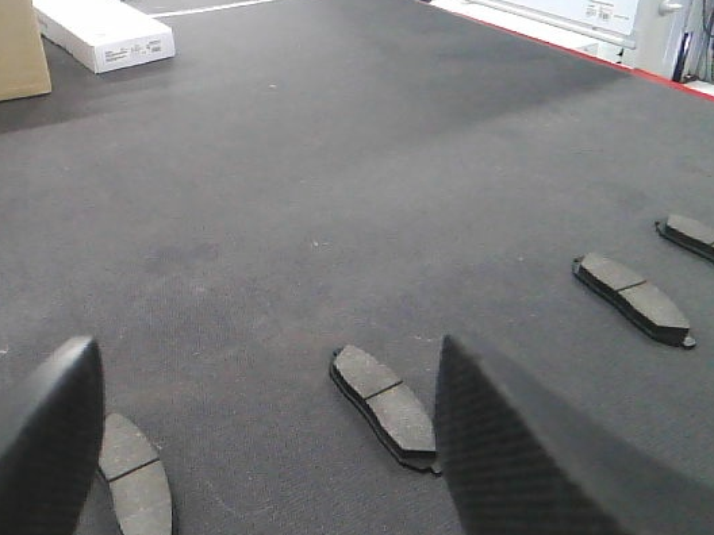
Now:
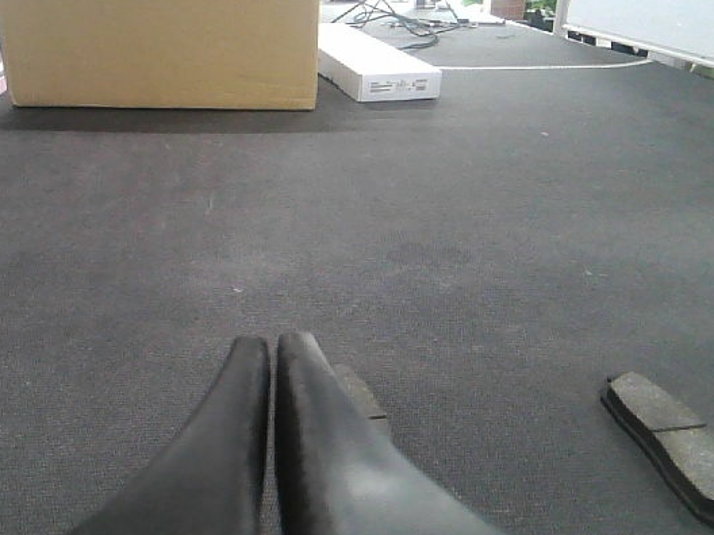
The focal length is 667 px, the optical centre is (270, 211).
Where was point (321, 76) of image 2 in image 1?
[51, 45]
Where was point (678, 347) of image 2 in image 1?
[384, 304]
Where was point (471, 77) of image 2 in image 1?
[203, 22]
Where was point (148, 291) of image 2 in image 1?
out of view
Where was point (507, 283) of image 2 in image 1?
[252, 272]
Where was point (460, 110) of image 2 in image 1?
[196, 68]
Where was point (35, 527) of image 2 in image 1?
out of view
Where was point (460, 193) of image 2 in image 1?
[205, 176]
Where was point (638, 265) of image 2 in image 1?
[353, 224]
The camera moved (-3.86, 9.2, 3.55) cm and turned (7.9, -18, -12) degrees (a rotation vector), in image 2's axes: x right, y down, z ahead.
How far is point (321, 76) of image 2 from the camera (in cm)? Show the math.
In image 1: (51, 45)
Lens distortion: small
Corrected for the turn = (51, 45) rotated by (-7.9, 18, 12) degrees = (296, 127)
Parallax in y = 127 - 76 = 51 px
Pixels from centre = 127 - 211 = -84 px
Depth = (focal length * move down - pixels from centre * move ahead) / parallax = (667 * 9.2 - (-84) * 3.55) / 51 = (6136.4 - (-298.2)) / 51 = 6434.6 / 51 = 126.2 cm
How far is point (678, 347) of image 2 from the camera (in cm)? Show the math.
In image 1: (384, 304)
Lens distortion: small
Corrected for the turn = (384, 304) rotated by (-7.9, 18, 12) degrees = (590, 465)
Parallax in y = 465 - 347 = 118 px
Pixels from centre = 465 - 211 = 254 px
Depth = (focal length * move down - pixels from centre * move ahead) / parallax = (667 * 9.2 - 254 * 3.55) / 118 = (6136.4 - 901.7) / 118 = 5234.7 / 118 = 44.4 cm
